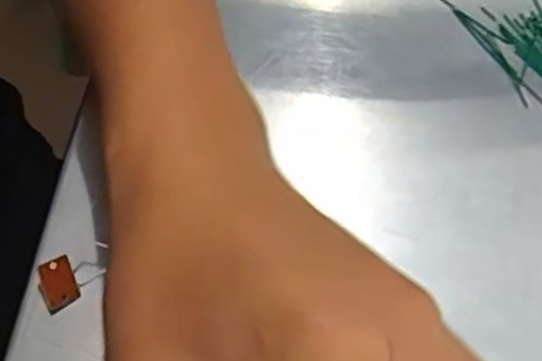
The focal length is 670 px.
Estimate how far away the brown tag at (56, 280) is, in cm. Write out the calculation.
Edges: (48, 260), (66, 307)
Real span ≈ 1.8 cm
Span in pixels = √((66 − 48)² + (307 − 260)²) = 50 px
Distance from the camera = focal length × real span ÷ span in pixels = 670 × 1.8 ÷ 50 = 24.1 cm
